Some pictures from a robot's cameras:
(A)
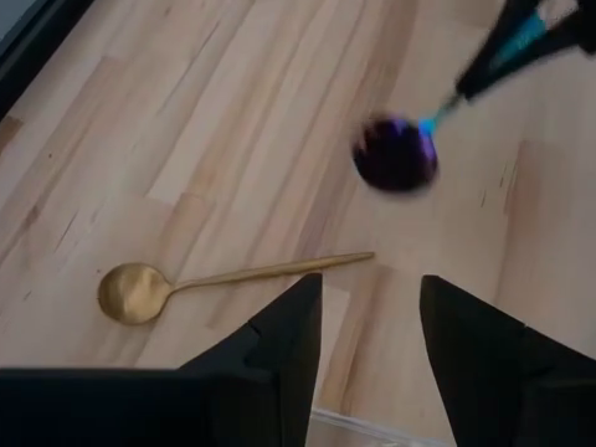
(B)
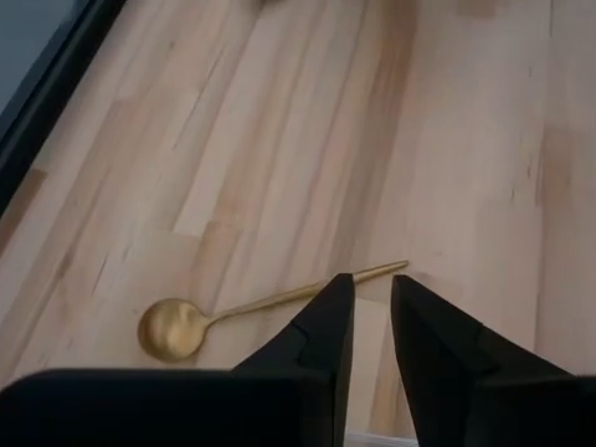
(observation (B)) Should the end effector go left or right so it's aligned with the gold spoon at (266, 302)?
Left

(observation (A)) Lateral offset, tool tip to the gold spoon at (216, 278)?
Left 9.4 cm

